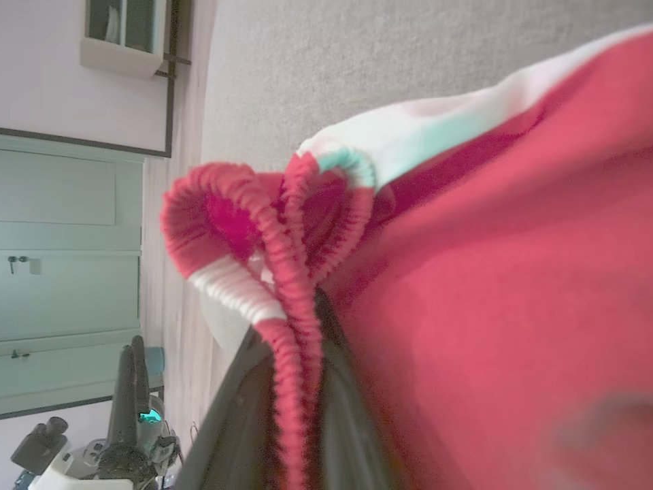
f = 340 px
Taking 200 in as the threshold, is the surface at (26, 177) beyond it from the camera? no
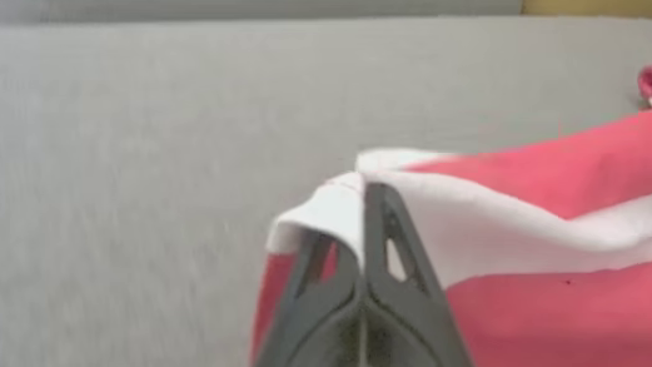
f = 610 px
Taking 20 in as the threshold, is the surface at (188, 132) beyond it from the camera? no
